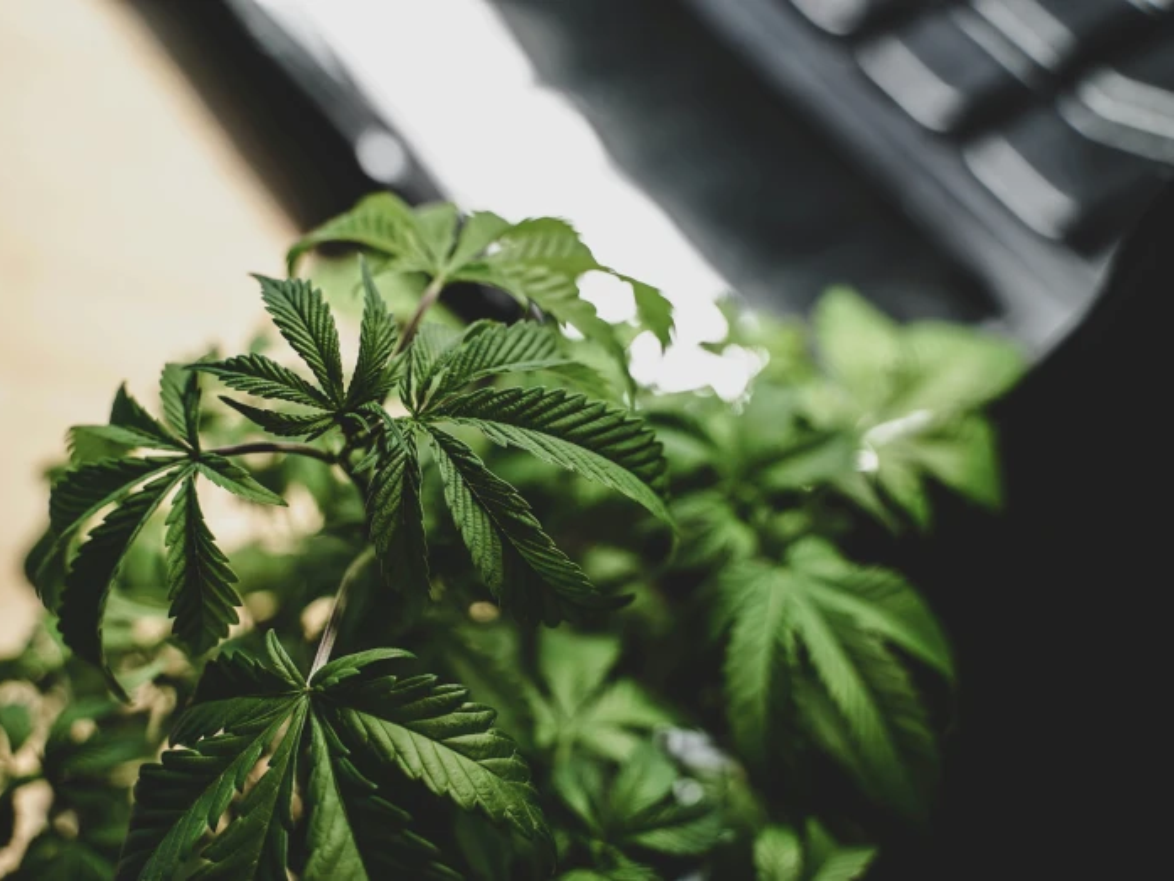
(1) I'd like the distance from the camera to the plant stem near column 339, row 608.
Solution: ~13.5 cm.
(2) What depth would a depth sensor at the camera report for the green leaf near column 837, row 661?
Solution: ~15.6 cm.
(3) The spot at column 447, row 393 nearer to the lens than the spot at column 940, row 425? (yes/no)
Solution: Yes.
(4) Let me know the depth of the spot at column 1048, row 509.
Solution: ~17.4 cm.
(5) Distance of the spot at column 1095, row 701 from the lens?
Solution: ~16.7 cm.
